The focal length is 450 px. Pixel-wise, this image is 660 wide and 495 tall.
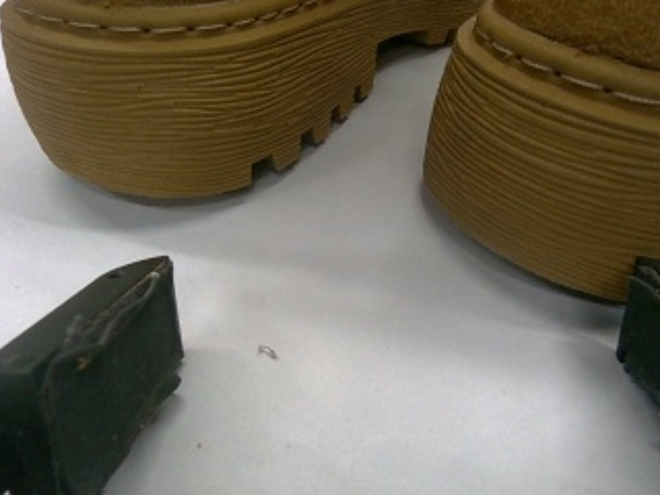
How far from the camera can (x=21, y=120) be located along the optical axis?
0.555 feet

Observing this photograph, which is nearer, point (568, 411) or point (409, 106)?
point (568, 411)

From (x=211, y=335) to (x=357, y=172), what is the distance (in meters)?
0.069

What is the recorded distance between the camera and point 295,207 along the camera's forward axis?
0.133 meters

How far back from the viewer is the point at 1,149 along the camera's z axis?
0.157 metres

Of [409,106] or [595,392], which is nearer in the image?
[595,392]

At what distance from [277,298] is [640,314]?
0.077 metres

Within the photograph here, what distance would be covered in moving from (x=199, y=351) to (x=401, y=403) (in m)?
0.046

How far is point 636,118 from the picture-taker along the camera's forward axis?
0.079 m

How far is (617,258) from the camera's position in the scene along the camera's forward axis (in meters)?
0.092

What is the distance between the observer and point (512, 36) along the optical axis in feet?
0.300

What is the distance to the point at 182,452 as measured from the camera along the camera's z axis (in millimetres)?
87

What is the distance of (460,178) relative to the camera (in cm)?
10.6

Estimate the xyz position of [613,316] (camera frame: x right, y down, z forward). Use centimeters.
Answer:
(6.9, 1.7, 10.4)

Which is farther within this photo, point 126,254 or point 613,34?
point 126,254

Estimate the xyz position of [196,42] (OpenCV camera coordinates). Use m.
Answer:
(-0.030, -0.047, 0.104)

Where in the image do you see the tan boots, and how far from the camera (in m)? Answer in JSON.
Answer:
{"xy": [232, 93], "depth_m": 0.112}
